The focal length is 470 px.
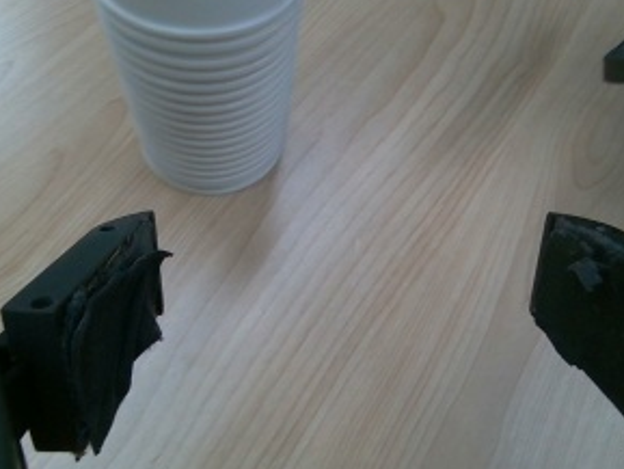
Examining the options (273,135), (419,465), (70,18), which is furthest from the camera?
(70,18)

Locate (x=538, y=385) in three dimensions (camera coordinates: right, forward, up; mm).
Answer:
(97, 202, -65)

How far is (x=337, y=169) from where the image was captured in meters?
0.24

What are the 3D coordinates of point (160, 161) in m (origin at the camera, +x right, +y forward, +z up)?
(-0.068, 0.209, 0.033)

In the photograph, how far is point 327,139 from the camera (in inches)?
9.67

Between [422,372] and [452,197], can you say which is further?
[452,197]

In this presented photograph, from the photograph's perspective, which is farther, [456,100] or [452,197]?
[456,100]

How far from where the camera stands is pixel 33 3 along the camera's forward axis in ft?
0.87

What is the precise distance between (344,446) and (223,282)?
0.08 m

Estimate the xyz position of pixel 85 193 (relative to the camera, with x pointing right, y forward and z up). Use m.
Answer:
(-0.106, 0.216, 0.019)

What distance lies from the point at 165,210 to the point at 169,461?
10.6cm

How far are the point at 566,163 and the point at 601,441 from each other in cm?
14.1

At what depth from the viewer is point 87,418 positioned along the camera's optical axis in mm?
70

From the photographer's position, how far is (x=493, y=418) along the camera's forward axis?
19.4 centimetres

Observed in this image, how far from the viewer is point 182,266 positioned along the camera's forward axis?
20.6 cm

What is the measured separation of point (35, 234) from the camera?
0.670 feet

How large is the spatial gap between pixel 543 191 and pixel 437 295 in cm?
8.8

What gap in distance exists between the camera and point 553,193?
248 mm

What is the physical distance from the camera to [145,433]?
0.576 ft

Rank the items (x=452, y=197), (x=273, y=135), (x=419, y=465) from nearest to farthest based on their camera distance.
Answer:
1. (x=419, y=465)
2. (x=273, y=135)
3. (x=452, y=197)

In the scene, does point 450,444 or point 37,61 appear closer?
point 450,444

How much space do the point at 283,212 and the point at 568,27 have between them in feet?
0.78

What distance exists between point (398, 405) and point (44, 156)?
0.649 feet
